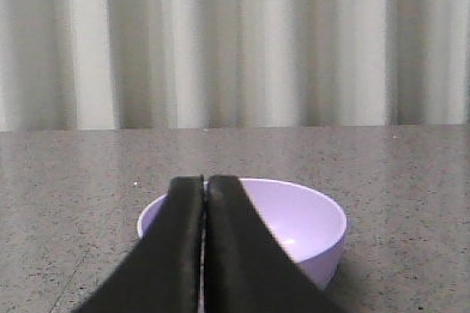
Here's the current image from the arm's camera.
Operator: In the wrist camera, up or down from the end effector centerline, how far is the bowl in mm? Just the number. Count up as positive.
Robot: -177
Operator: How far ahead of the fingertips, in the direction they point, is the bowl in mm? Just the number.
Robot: 249
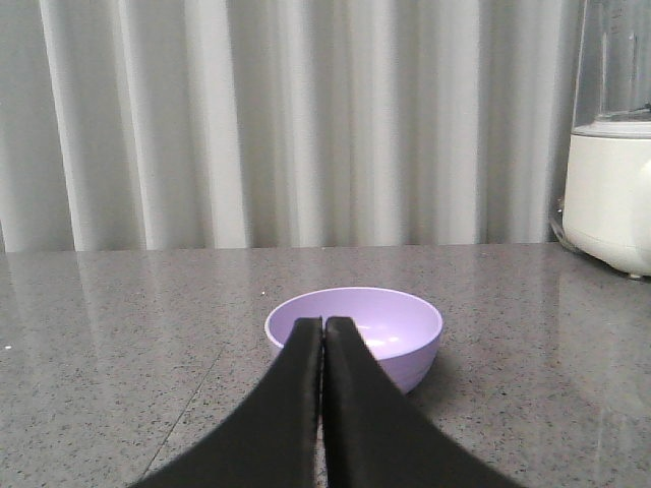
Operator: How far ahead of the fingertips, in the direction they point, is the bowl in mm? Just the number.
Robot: 263
